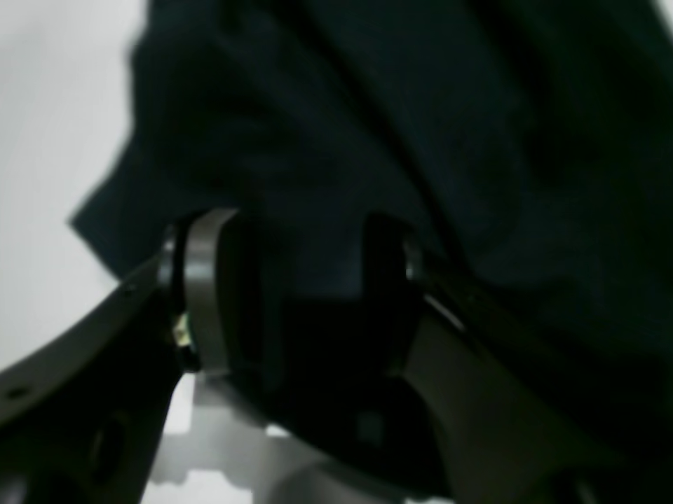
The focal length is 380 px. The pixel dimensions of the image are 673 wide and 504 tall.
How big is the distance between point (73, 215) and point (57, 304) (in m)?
0.042

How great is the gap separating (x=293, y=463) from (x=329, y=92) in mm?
155

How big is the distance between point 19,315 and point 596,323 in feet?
0.783

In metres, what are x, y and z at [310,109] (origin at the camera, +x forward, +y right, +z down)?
(0.150, -0.010, -0.056)

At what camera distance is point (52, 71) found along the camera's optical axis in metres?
0.176

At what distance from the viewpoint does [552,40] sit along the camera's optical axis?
15.5 cm

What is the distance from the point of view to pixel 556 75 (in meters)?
0.155

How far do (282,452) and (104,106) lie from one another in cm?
18.0

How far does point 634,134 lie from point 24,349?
0.888 feet

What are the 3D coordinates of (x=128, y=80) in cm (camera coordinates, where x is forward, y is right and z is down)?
(17.4, -9.9, -8.2)

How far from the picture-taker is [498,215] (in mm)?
150

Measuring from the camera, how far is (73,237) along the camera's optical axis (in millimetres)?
168

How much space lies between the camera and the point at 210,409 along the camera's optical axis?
0.539ft

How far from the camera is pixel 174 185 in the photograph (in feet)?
0.490

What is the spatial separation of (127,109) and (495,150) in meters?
0.161

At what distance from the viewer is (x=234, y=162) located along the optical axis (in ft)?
0.493

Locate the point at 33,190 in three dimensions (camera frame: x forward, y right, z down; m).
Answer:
(0.169, -0.145, -0.030)

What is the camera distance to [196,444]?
163mm
